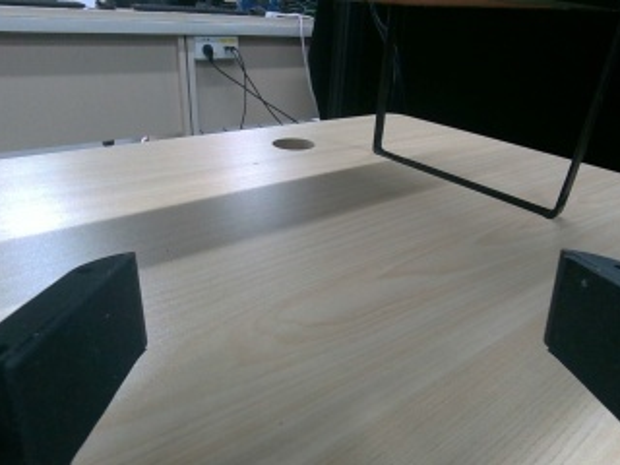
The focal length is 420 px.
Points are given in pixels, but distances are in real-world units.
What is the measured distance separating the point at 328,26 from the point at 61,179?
153.0cm

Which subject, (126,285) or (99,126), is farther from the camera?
(99,126)

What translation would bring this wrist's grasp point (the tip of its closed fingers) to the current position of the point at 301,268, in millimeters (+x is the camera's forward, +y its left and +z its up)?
(155, 15, -15)

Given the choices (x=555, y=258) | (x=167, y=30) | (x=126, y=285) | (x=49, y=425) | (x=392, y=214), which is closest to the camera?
(x=49, y=425)

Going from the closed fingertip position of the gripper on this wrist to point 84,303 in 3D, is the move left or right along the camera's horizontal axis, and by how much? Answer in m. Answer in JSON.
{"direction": "left", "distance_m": 0.049}

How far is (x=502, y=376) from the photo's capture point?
0.191 metres

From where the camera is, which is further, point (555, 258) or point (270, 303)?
point (555, 258)

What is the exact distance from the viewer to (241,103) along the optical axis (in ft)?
5.699

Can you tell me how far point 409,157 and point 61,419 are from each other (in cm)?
46.2

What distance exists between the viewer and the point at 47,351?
62 millimetres

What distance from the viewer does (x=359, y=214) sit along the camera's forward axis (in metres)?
0.345

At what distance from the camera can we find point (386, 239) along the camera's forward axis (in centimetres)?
30.8

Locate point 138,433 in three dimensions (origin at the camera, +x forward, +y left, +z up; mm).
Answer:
(158, 65, -76)

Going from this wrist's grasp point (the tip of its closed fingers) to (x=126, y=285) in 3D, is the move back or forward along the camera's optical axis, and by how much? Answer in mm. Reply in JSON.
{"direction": "back", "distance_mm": 26}

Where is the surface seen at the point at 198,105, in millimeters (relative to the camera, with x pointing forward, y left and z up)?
(1635, 433, 494)

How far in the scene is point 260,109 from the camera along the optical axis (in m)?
1.803

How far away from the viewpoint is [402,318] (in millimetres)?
226

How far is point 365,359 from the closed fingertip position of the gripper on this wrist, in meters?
0.101

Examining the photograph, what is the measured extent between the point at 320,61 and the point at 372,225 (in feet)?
5.208

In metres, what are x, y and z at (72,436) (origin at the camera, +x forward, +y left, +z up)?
(0.068, 0.039, -0.033)

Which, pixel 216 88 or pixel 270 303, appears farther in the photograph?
pixel 216 88

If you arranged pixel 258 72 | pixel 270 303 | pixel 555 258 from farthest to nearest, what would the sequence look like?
pixel 258 72
pixel 555 258
pixel 270 303

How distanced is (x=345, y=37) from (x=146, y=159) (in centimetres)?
124.5

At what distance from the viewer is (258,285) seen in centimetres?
24.9

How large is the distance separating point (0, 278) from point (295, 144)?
35.1cm

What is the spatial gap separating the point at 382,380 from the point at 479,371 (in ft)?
0.153

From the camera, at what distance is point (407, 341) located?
211 mm
